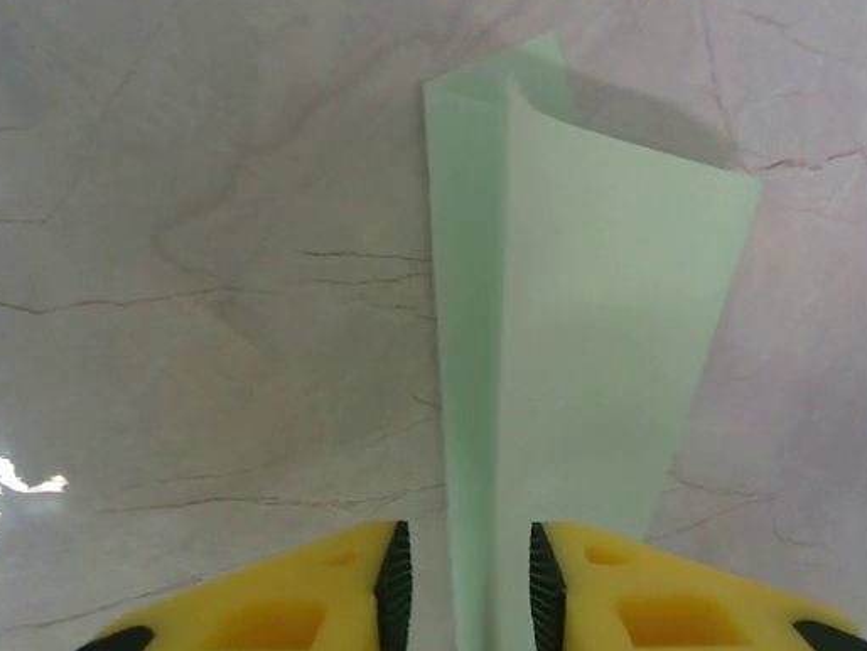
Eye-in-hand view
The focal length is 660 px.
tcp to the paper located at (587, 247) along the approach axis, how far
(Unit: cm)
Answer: 4.4
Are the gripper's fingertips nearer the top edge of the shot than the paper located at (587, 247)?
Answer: no
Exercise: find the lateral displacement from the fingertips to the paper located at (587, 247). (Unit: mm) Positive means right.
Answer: 22
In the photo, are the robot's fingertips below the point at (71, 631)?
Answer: no
